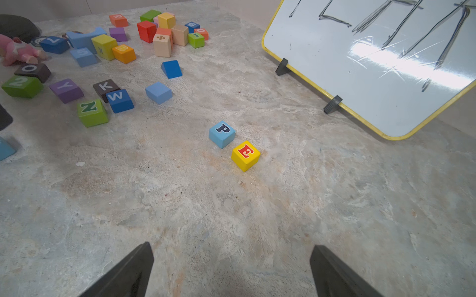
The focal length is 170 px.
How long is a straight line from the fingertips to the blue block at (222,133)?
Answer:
17.3 cm.
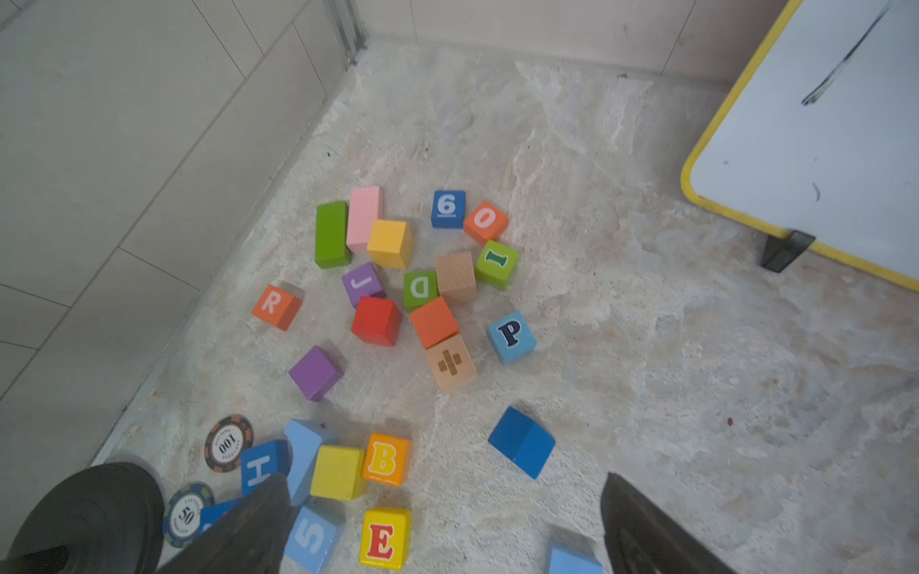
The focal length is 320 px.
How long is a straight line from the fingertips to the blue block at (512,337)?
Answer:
15.3 cm.
